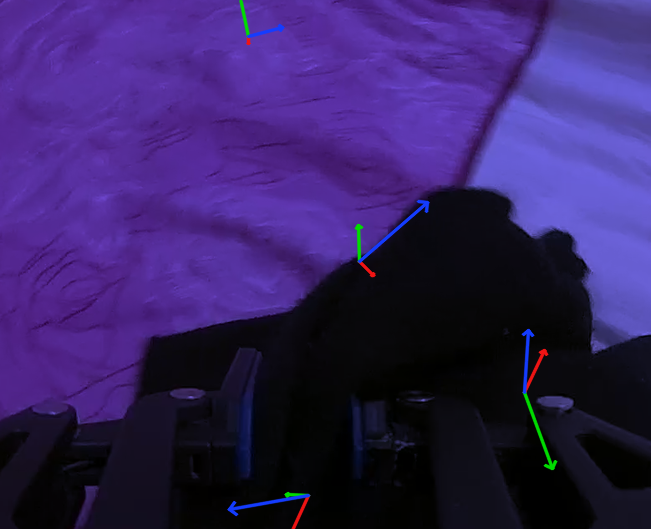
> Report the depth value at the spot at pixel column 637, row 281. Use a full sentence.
The spot at pixel column 637, row 281 appears at a camera distance of 302 mm.
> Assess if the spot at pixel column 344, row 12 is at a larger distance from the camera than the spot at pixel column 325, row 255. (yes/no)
Yes
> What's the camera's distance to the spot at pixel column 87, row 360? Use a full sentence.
The spot at pixel column 87, row 360 sits 219 mm from the camera.
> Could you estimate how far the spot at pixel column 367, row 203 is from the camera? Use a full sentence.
The depth at the spot at pixel column 367, row 203 is 295 mm.
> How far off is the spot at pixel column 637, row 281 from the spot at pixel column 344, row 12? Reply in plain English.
Straight-line distance, the spot at pixel column 344, row 12 to the spot at pixel column 637, row 281: 262 mm.
